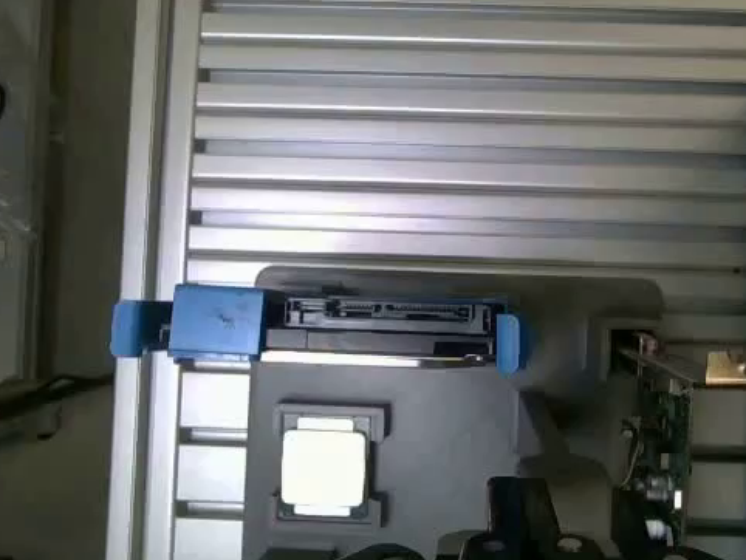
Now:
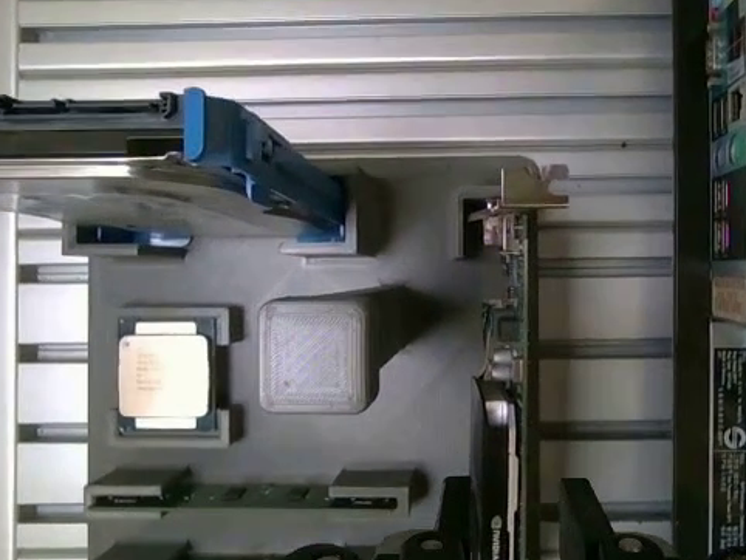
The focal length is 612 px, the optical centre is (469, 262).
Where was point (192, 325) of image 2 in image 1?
[350, 423]
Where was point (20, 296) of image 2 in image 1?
[184, 382]
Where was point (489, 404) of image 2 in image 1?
[649, 522]
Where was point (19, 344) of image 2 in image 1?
[179, 427]
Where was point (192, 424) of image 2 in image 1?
[346, 512]
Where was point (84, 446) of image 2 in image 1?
[238, 524]
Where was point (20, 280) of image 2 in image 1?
[184, 368]
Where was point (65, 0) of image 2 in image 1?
[236, 116]
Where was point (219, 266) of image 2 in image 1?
[370, 366]
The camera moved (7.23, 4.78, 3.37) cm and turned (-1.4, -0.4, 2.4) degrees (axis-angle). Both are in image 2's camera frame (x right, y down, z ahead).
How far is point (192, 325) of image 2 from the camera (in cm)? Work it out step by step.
Match in image 1: (350, 423)
Lens distortion: small
With the camera's turn undone = (350, 423) rotated by (1.4, 0.4, -2.4) degrees = (362, 412)
Shift in x = 362 - 192 = 170 px
Pixels from centre = 362 - 469 = -107 px
Depth = (focal length * move right - pixels from centre * move ahead) / shift = (612 * 7.23 - (-107) * 3.37) / 170 = (4424.76 - (-360.59)) / 170 = 4785.35 / 170 = 28.1 cm
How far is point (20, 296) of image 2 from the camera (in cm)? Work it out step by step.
Match in image 1: (184, 382)
Lens distortion: small
With the camera's turn undone = (184, 382) rotated by (1.4, 0.4, -2.4) degrees = (195, 378)
Shift in x = 195 - 20 = 175 px
Pixels from centre = 195 - 469 = -274 px
Depth = (focal length * move right - pixels from centre * move ahead) / shift = (612 * 7.23 - (-274) * 3.37) / 175 = (4424.76 - (-923.38)) / 175 = 5348.14 / 175 = 30.6 cm
